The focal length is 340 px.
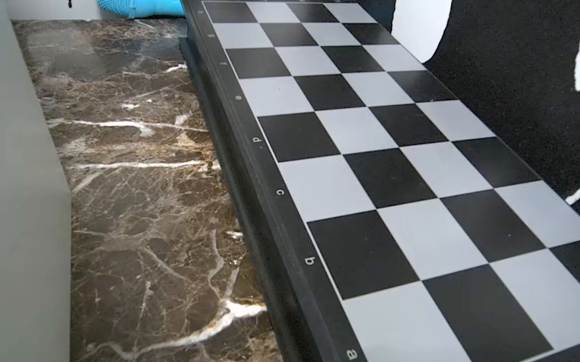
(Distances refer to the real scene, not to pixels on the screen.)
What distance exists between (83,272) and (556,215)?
10.27 inches

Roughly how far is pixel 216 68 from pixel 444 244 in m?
0.17

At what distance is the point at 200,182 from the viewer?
223 mm

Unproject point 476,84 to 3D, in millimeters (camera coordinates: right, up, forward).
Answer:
(144, 69, 300)

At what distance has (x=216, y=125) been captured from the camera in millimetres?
245

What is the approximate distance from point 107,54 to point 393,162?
0.26 m

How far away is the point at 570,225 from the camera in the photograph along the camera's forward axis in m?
0.21

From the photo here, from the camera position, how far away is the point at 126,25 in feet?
1.12

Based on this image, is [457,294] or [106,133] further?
[106,133]

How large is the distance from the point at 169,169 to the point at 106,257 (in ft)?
0.24

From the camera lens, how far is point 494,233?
0.624ft

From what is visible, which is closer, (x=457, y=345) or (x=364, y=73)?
(x=457, y=345)

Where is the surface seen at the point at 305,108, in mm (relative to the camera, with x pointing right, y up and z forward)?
(8, 43, 230)

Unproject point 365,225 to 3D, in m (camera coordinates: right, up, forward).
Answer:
(0.036, -0.021, 0.174)

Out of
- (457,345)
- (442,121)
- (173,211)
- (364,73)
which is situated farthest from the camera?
(364,73)

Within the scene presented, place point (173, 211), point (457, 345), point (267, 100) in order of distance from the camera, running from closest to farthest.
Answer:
point (457, 345), point (173, 211), point (267, 100)

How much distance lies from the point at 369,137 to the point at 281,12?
0.16 m

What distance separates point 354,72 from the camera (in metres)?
0.27

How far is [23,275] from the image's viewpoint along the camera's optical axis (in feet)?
0.34

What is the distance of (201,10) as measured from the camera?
0.29 metres

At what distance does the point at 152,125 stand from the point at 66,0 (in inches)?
7.77

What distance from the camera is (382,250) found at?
166 mm

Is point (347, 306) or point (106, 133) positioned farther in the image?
point (106, 133)
